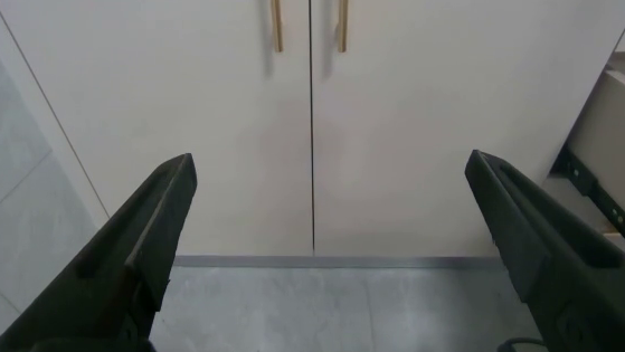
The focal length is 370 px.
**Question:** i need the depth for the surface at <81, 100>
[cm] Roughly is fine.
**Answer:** about 56 cm

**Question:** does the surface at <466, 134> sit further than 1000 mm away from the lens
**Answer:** no

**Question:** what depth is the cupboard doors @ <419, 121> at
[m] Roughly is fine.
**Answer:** about 0.59 m

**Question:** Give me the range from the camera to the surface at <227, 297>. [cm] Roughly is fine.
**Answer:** about 87 cm

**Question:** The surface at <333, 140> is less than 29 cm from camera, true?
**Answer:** no

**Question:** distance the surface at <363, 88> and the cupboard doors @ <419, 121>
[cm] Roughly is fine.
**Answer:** about 11 cm

